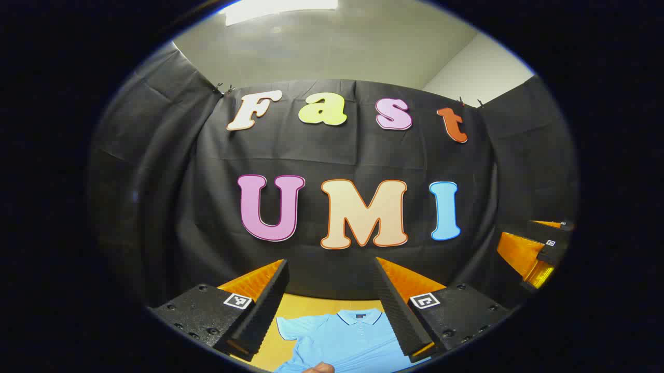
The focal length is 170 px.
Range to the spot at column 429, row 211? ~57.7 cm
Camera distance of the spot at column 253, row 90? ~85.5 cm
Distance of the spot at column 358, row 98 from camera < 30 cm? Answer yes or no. No
